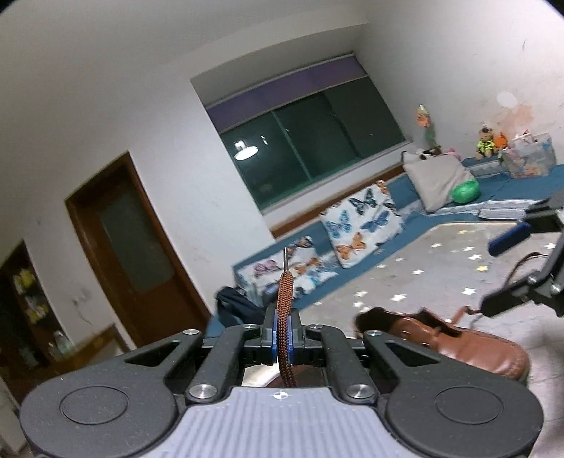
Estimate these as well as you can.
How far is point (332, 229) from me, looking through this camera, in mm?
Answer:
2004 millimetres
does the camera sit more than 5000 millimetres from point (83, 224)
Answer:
no
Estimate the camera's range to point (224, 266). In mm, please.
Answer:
2170 millimetres
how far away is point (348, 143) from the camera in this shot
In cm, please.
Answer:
293.3 centimetres
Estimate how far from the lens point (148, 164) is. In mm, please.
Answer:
2085 millimetres
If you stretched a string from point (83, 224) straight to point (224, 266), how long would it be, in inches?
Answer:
57.9 inches
